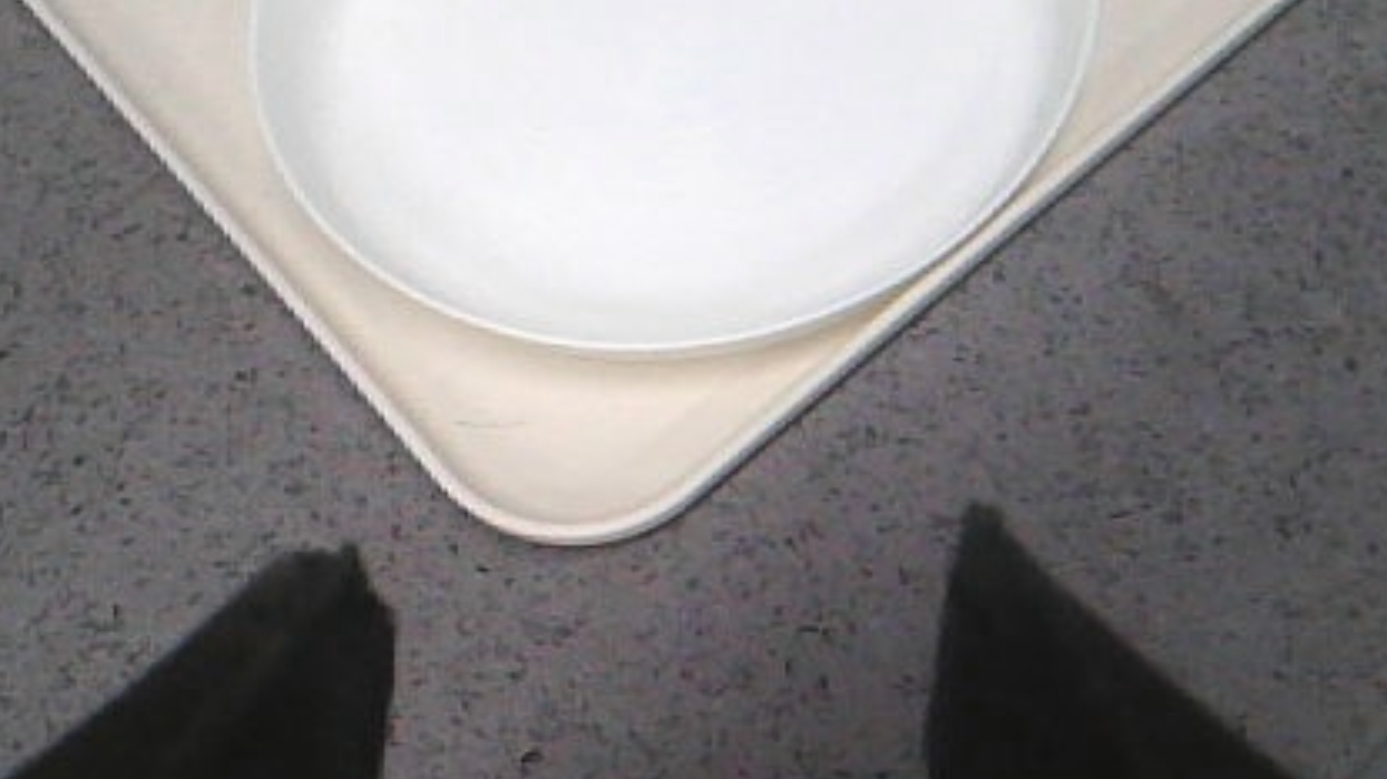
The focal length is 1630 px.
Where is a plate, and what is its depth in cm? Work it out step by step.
Pixel: (676, 15)
Opposite edges: (252, 21), (1094, 21)
Size in the image = 1094 - 252 = 842 px
Real size ≈ 18.3 cm
Depth = focal length × real size / size in the image = 1630 × 18.3 / 842 = 35.4 cm
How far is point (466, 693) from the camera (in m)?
0.301
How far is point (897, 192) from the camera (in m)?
0.341
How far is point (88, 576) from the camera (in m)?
0.322
